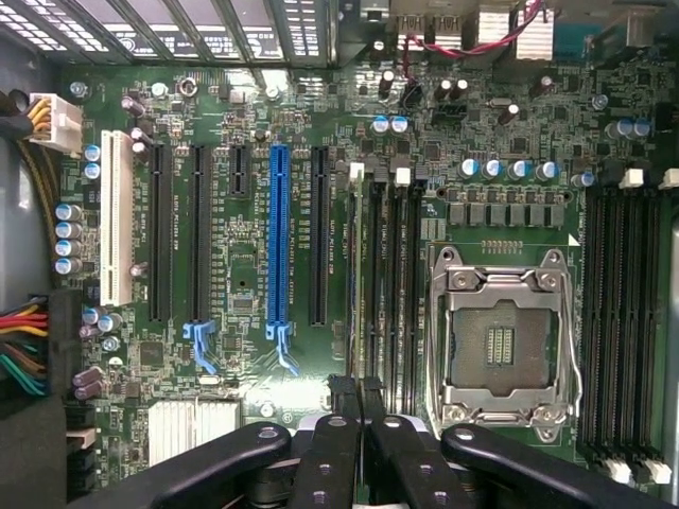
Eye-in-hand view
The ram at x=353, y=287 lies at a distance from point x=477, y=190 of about 3.2 in.
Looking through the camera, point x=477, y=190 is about 8.5 in away.
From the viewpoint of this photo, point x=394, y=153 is 8.5 in away.
